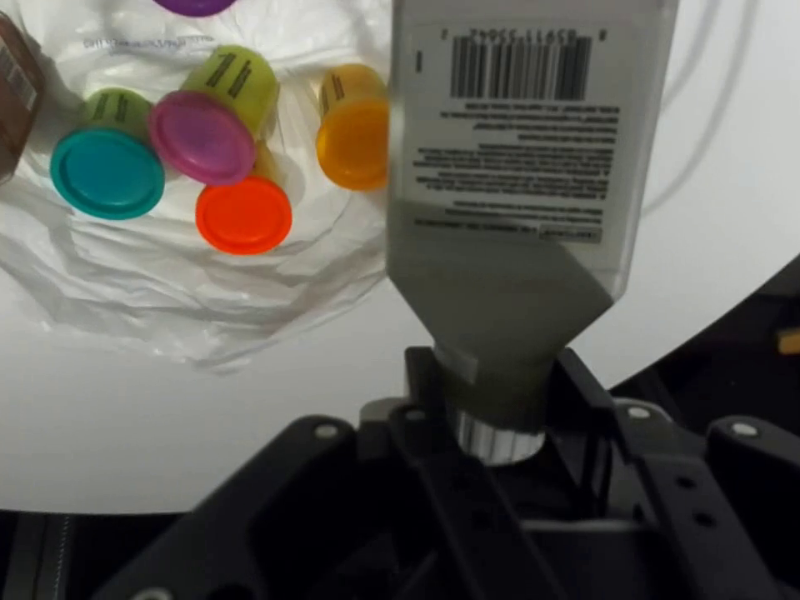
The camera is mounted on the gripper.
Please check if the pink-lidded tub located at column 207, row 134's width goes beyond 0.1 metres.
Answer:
no
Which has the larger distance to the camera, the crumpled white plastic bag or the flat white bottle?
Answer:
crumpled white plastic bag
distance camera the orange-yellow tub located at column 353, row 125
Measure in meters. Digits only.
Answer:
0.299
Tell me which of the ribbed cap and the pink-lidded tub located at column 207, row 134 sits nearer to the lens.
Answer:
ribbed cap
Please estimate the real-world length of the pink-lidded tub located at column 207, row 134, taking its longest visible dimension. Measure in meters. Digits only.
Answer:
0.071
